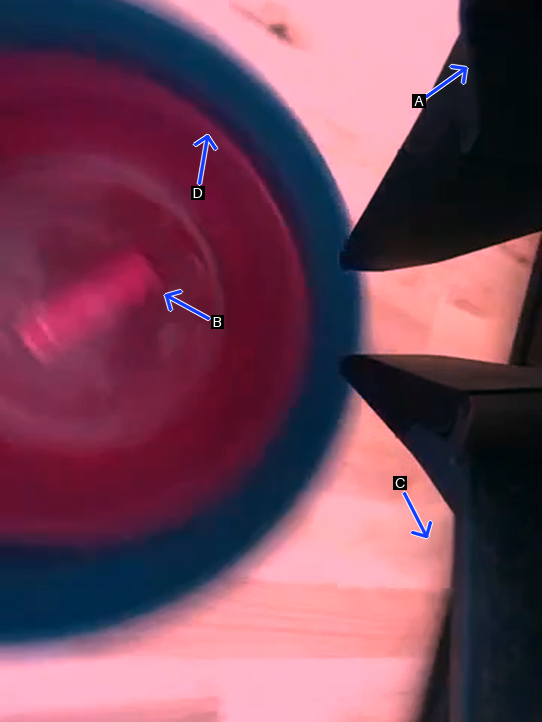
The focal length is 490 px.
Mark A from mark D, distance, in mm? 190 millimetres
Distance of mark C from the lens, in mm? 312 millimetres
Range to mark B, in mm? 227 millimetres
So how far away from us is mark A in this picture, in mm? 59 millimetres
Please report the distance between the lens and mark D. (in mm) 227 millimetres
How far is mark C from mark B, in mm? 224 millimetres
